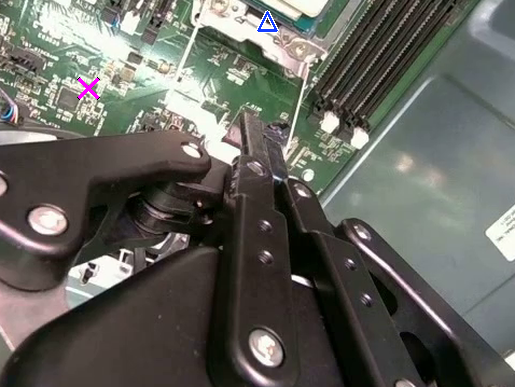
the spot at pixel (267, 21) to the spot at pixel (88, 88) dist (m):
0.103
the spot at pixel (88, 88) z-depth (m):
0.224
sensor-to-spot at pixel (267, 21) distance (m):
0.208
